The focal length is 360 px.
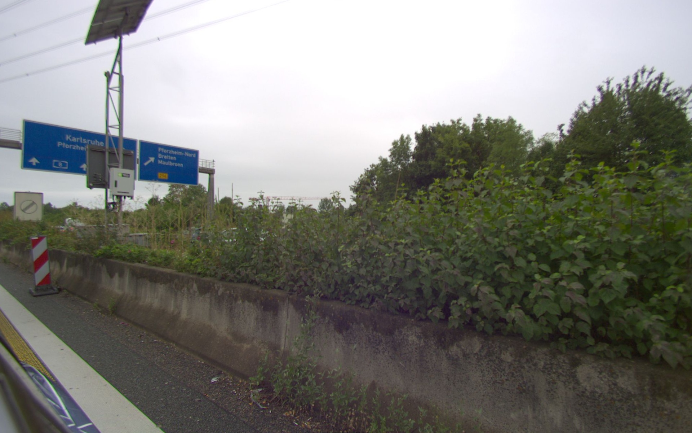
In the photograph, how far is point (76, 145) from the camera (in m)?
34.4

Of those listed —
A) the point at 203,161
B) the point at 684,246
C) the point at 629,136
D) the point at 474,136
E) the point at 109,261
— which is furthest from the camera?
the point at 203,161

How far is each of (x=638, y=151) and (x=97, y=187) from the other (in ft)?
93.3

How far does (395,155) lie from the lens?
36.9m

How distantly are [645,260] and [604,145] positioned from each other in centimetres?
2532

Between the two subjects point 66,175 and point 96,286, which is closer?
point 96,286

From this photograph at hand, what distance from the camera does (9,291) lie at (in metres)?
7.82

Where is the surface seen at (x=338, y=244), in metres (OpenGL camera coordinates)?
(-0.02, -0.27, -3.46)

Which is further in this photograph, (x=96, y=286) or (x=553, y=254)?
(x=96, y=286)

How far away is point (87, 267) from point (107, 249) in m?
0.50

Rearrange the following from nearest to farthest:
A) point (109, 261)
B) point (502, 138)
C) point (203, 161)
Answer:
1. point (109, 261)
2. point (502, 138)
3. point (203, 161)

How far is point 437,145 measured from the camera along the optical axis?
130 feet

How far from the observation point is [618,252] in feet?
6.03

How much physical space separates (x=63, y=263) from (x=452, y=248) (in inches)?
373

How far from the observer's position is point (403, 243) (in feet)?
8.77

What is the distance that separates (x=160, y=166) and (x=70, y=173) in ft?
27.6

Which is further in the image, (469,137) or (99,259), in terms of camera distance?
(469,137)

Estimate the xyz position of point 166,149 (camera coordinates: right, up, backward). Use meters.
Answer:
(-19.72, 7.18, -40.73)

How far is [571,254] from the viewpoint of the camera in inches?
80.4

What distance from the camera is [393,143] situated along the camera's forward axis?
3805cm

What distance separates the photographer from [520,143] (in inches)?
1066

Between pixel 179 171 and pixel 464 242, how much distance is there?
44.2 meters

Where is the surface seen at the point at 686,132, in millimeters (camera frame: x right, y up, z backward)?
(19775, 4579, -20586)
